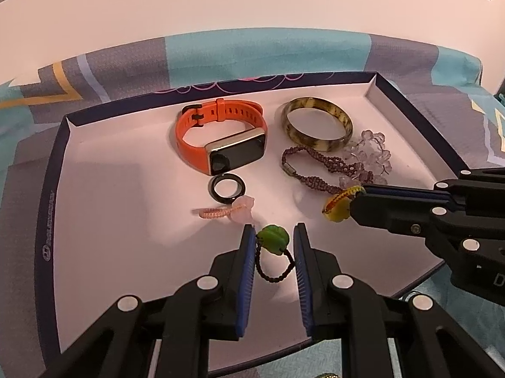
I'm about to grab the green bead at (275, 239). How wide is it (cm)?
1.5 centimeters
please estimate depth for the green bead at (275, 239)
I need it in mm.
121 millimeters
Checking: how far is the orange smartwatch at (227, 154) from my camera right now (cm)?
16.6 centimeters
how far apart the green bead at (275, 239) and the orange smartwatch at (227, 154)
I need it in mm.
68 millimeters
